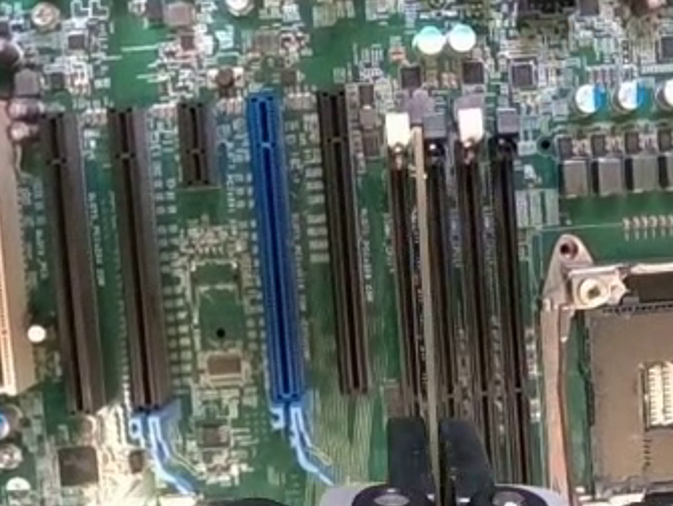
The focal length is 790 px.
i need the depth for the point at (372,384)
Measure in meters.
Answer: 0.245
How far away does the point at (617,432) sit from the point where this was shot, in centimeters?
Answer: 24.2
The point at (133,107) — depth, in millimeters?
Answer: 232
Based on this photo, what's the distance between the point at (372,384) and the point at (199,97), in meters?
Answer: 0.102
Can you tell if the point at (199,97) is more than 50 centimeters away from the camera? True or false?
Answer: false
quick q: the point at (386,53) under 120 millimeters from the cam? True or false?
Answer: false
